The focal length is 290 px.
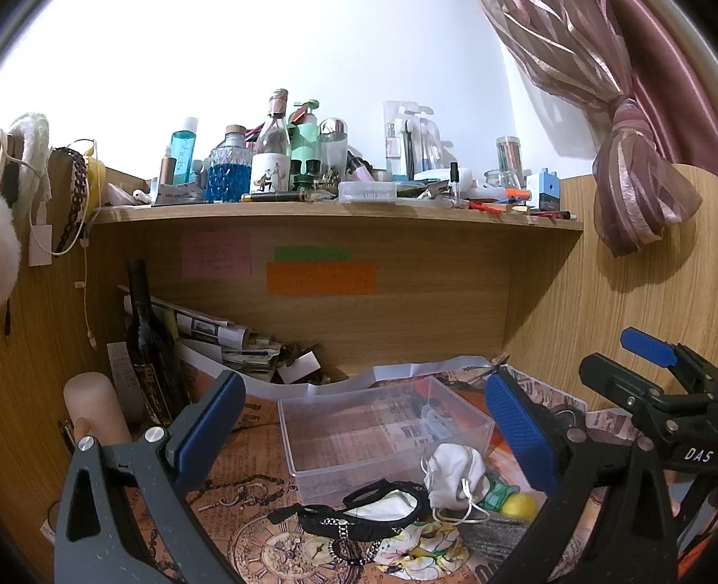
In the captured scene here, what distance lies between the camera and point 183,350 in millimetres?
348

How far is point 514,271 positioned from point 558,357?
22.3cm

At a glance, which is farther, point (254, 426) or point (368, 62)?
point (368, 62)

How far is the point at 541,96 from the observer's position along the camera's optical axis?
1.446 ft

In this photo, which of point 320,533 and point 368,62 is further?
point 368,62

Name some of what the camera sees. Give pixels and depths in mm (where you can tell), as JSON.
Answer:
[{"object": "shelf", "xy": [337, 213], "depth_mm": 311}, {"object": "clear plastic box", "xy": [384, 434]}, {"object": "beige cylinder", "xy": [91, 405]}, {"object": "dark wine bottle", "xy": [147, 344], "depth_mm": 289}, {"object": "floral cloth", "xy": [422, 547]}, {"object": "white face mask", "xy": [455, 471], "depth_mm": 229}]

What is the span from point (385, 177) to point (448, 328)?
339 mm

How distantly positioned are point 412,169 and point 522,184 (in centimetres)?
23.0

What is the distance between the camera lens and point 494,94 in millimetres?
538

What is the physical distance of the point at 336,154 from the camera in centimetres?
40.2

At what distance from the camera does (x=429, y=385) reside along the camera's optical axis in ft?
1.513

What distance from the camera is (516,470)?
292 mm

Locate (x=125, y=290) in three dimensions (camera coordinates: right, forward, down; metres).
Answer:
(-0.376, 0.351, -0.002)

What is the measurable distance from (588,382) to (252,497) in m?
0.353

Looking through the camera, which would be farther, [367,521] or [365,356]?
[365,356]

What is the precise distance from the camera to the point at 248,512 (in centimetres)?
23.7

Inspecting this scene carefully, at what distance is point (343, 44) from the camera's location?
1.530 ft

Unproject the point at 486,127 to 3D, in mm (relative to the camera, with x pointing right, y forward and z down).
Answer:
(300, 553, -390)
